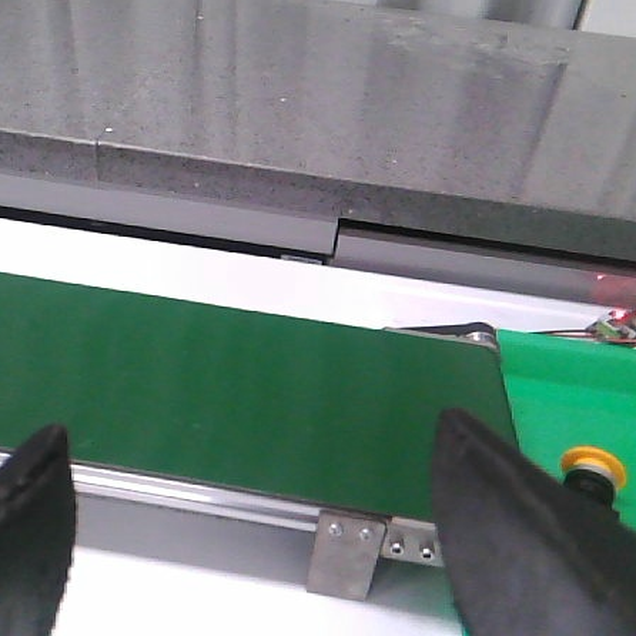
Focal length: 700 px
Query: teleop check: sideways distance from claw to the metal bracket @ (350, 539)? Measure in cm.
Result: Something like 4.9 cm right.
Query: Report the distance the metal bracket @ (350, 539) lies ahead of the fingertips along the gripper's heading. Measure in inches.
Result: About 7.6 in.
